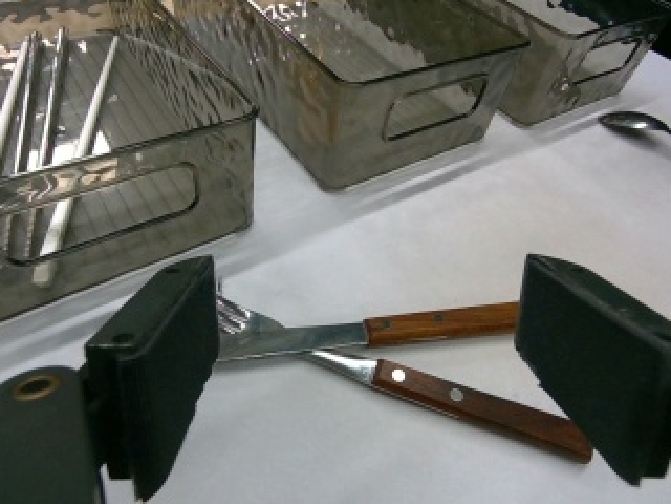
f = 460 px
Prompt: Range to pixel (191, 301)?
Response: 0.083m.

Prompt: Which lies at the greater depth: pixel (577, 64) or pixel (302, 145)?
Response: Pixel (577, 64).

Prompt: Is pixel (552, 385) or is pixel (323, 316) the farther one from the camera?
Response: Pixel (323, 316).

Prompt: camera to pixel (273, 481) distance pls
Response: 0.176m.

